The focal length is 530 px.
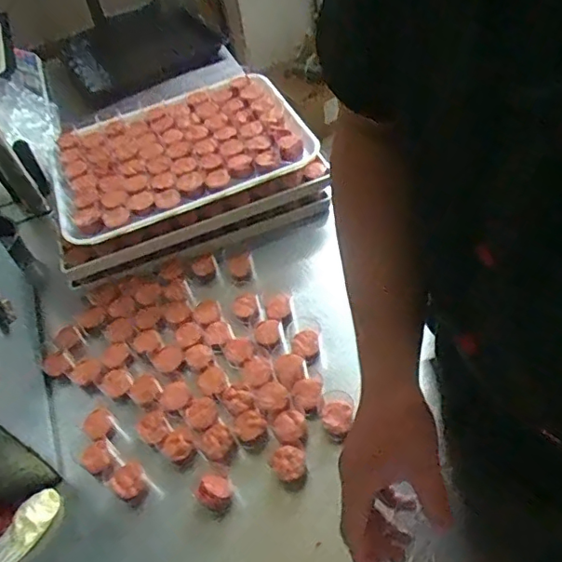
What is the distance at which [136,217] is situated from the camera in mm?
792

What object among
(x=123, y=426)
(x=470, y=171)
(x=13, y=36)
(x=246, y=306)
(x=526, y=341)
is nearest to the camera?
(x=526, y=341)

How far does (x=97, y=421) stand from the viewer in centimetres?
69.2

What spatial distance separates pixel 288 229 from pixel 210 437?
0.37 metres

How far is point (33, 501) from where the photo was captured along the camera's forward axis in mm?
630

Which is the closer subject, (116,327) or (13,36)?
(116,327)

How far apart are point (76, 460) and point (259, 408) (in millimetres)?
232

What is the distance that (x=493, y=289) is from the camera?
435 mm

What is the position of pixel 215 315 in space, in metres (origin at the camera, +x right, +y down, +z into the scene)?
(-0.097, 0.052, 0.787)

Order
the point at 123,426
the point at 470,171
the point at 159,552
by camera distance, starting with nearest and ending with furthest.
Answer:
the point at 470,171, the point at 159,552, the point at 123,426

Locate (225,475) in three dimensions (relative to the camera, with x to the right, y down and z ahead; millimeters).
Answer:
(-65, 229, 626)

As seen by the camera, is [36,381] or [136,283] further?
[136,283]

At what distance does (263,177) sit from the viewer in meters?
0.83

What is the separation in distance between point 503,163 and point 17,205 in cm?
91.0

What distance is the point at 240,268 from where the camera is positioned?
0.84m

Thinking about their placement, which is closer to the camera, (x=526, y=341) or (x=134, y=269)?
(x=526, y=341)

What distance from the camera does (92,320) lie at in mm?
809

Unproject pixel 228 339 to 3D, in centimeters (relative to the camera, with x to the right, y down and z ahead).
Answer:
(-7.3, 8.1, 73.8)

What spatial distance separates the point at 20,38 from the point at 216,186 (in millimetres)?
967

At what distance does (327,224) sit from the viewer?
897 mm

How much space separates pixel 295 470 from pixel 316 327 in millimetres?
203

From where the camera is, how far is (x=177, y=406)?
70.8cm

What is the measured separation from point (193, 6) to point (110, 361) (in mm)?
1918
